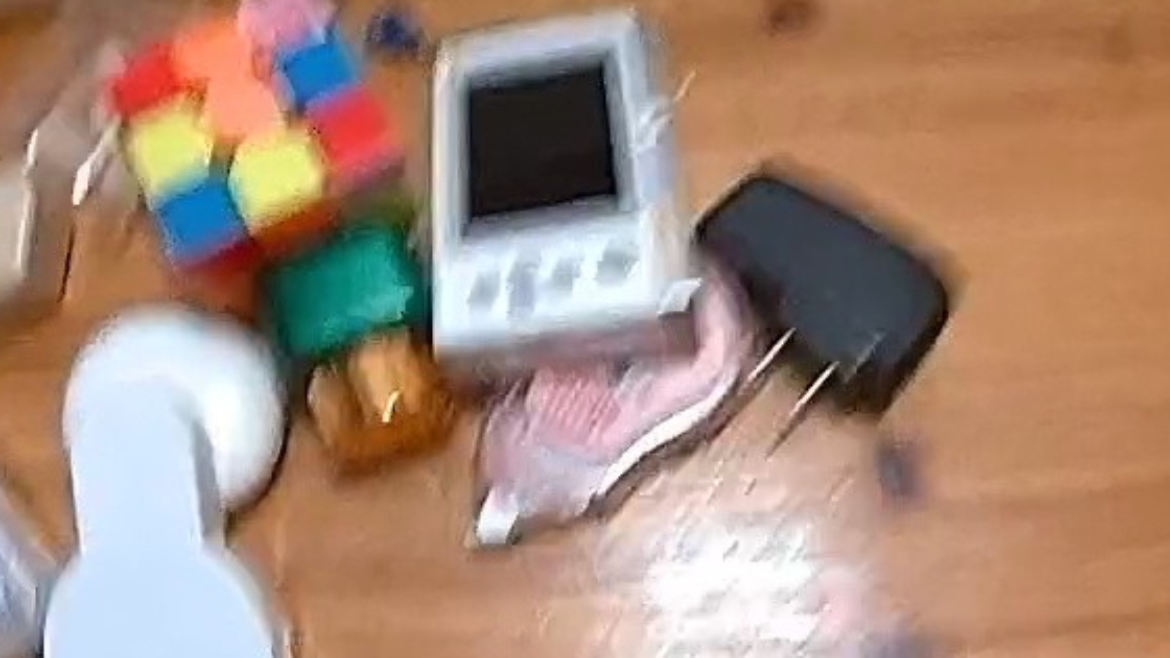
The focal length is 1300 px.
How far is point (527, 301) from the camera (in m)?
0.267
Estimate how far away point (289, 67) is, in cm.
27.3
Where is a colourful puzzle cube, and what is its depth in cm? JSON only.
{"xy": [249, 138], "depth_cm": 26.7}
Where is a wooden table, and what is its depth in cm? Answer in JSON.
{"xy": [1168, 306], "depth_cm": 29.8}
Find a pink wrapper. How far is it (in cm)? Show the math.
Position in the image: (604, 410)
Opposite edges: (477, 491), (751, 336)
Apparent size = √((751 − 477)² + (491 − 336)²) = 315 px
True size ≈ 6.9 cm
Depth = focal length × true size ÷ apparent size = 1300 × 6.9 ÷ 315 = 28.5 cm
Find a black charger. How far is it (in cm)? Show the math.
Position in the image: (824, 285)
Opposite edges: (703, 213), (924, 360)
Apparent size = √((924 − 703)² + (360 − 213)²) = 265 px
True size ≈ 5.9 cm
Depth = focal length × true size ÷ apparent size = 1300 × 5.9 ÷ 265 = 28.9 cm
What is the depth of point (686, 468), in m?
0.290
